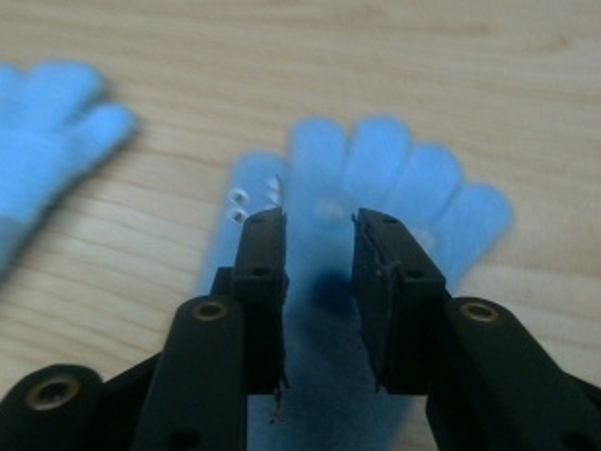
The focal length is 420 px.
Q1. Where along the depth axis is the spot at (596, 34), counting from the camera? [centimetres]
A1. 18.9

Q2. Depth reading at the spot at (310, 245)? [centimetres]
A2. 12.2

Q3. how far is the spot at (347, 26) from the spot at (183, 61) in real life
[centimetres]
A3. 7.3

Q4. Which is more close to camera, the spot at (183, 61) or the spot at (592, 199)?
A4. spot at (592, 199)

